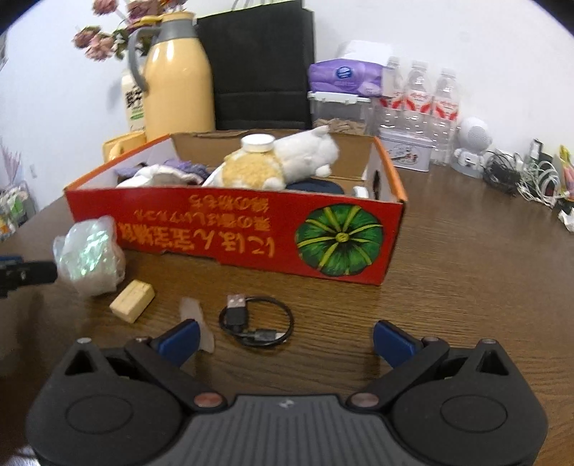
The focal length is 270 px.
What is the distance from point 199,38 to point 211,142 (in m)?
0.308

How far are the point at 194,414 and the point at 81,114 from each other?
1.177m

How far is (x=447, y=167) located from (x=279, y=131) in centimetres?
39.7

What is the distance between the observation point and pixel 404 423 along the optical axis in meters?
0.045

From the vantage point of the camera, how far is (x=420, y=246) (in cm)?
24.0

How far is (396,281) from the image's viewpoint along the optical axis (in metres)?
0.201

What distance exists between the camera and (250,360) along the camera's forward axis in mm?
147

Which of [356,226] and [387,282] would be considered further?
[387,282]

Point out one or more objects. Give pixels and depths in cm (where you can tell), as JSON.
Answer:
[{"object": "crumpled plastic bag", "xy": [89, 256], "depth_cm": 15.9}, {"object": "coiled USB cable", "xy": [257, 321]}, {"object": "plush toy", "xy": [272, 165], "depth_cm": 20.8}, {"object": "tan block", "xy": [132, 300], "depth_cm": 16.6}, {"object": "tin", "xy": [405, 152], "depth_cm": 42.9}, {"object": "clear strip", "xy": [195, 315]}]

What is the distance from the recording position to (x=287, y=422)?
0.049 meters

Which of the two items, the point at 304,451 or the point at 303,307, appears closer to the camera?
the point at 304,451

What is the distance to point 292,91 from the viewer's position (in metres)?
0.437

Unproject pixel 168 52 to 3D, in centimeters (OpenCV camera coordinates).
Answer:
(-20.5, -35.4, 32.1)

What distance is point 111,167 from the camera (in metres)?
0.271

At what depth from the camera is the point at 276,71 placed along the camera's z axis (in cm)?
42.1

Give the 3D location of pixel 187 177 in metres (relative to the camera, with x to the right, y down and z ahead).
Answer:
(-0.099, -0.080, 0.240)

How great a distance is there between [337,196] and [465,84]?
556 mm

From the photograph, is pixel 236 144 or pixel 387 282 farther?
pixel 236 144
